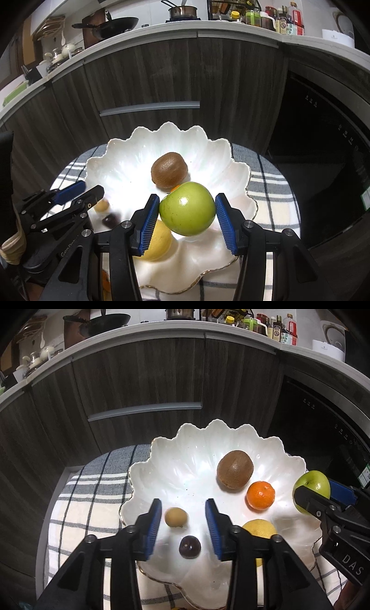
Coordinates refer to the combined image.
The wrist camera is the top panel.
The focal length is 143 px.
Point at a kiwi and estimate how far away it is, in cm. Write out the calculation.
Pixel: (169, 172)
Opposite edges: (154, 183), (184, 160)
Apparent span = sqrt((184 - 154)^2 + (183 - 160)^2) = 38 px
True span: about 6.2 cm
Distance from the camera = focal length * true span / apparent span = 143 * 6.2 / 38 = 23.3 cm
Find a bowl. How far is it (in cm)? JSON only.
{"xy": [139, 132], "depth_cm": 28.2}
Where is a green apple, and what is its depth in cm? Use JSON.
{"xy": [188, 208], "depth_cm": 9.8}
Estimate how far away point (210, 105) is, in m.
0.650
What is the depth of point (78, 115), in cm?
71.0
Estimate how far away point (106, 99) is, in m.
0.645
